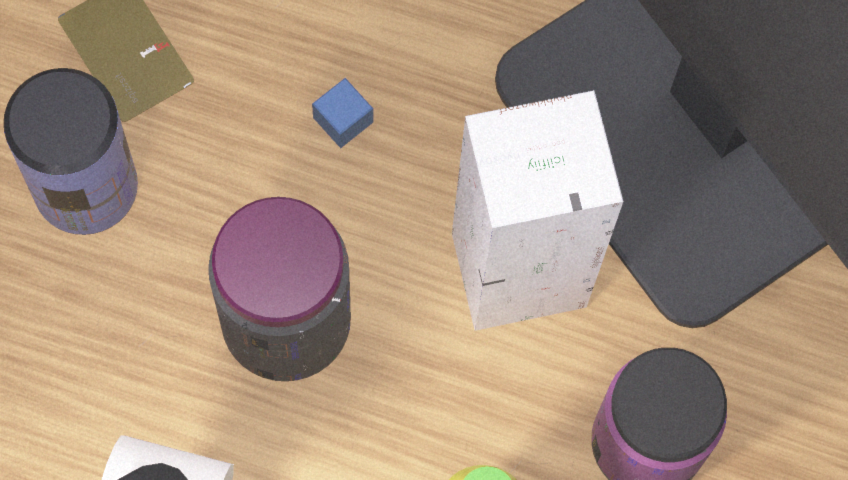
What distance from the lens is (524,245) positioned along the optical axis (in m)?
1.195

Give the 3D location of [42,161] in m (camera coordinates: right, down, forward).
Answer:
(-0.219, -0.045, 1.248)

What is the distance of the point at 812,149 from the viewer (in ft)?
3.967

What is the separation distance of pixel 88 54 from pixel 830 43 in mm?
514

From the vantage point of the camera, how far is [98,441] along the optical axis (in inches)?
52.10

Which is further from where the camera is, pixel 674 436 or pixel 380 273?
pixel 380 273

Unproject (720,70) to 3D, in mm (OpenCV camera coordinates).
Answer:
(172, -98, 1263)

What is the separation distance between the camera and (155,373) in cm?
133.7

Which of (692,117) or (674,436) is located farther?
(692,117)

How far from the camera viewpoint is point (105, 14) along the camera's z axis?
55.40 inches

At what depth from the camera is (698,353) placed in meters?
1.349

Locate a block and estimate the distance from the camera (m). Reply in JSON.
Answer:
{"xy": [342, 113], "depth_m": 1.362}

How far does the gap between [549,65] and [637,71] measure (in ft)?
0.186

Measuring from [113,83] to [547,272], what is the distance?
1.065ft

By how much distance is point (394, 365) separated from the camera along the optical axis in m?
1.342

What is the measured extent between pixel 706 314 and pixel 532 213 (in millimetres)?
234

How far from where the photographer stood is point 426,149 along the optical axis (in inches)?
54.54

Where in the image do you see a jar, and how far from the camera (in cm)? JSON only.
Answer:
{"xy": [659, 417], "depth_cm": 122.4}
